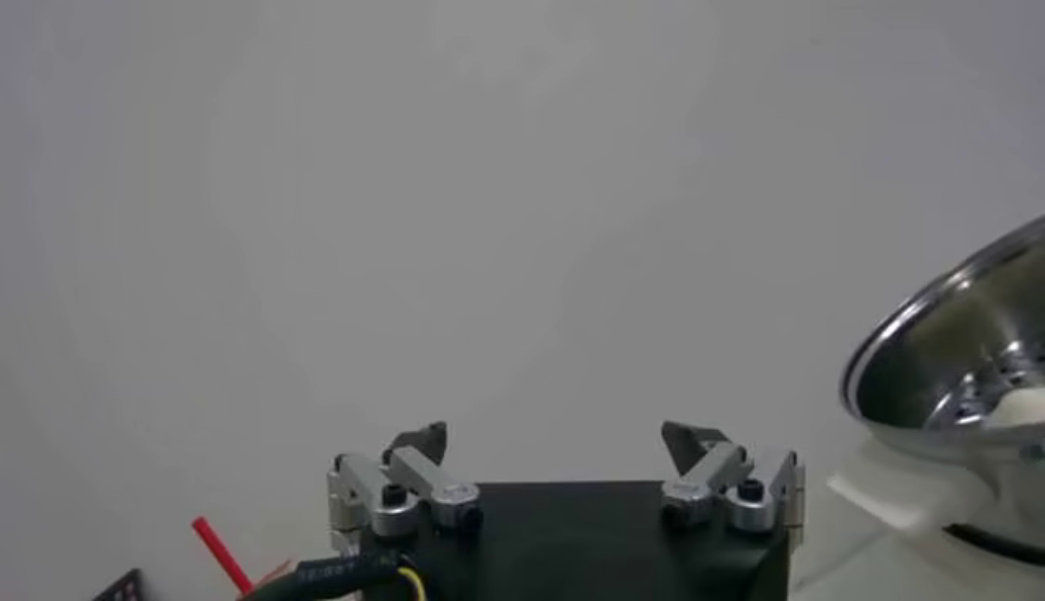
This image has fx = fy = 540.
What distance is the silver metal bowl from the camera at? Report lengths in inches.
16 in, roughly.
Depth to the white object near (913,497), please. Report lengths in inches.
About 11 in.
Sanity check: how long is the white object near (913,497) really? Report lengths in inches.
Roughly 3 in at its longest.
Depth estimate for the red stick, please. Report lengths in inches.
Roughly 21 in.
